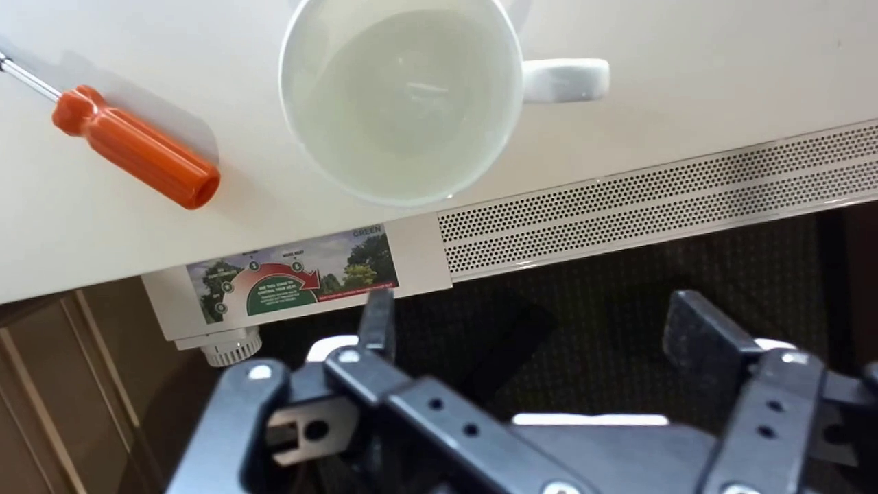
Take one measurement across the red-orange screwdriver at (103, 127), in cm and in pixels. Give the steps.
Physical size ≈ 2.5 cm
Edge pixels: (92, 147), (116, 108)
Size in the image = √((116 - 92)² + (147 - 108)²) = 46 px
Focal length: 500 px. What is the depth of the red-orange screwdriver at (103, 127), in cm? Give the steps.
Depth = focal length · physical size / size in the image = 500 · 2.5 / 46 = 27.2 cm
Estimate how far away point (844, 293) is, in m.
1.226
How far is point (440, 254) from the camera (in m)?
0.486
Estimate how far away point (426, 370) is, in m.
1.229
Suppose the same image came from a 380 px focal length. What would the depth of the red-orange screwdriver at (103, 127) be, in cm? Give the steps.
Depth = focal length · physical size / size in the image = 380 · 2.5 / 46 = 20.7 cm
